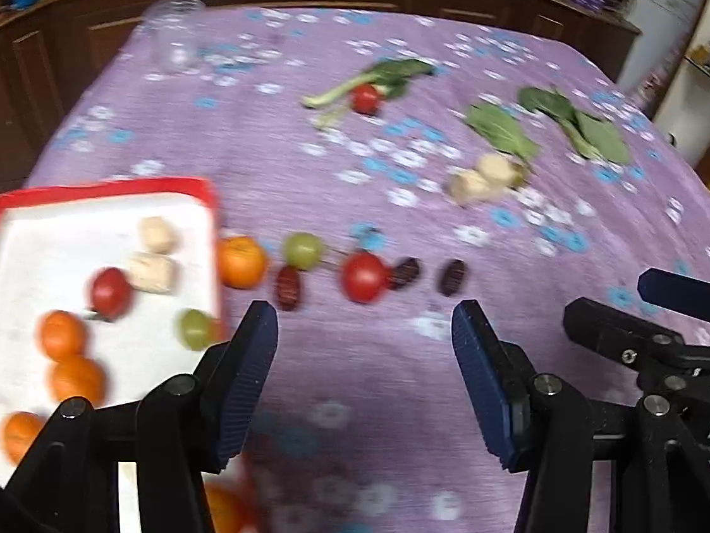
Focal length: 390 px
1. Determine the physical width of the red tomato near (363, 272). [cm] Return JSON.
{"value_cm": 3.1}
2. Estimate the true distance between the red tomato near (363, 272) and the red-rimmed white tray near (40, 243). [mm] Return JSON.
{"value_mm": 258}
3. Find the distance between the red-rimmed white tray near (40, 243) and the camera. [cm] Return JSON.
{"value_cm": 23.1}
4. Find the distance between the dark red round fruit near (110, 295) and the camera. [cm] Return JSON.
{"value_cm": 20.1}
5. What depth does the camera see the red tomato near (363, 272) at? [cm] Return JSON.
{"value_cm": 24.7}
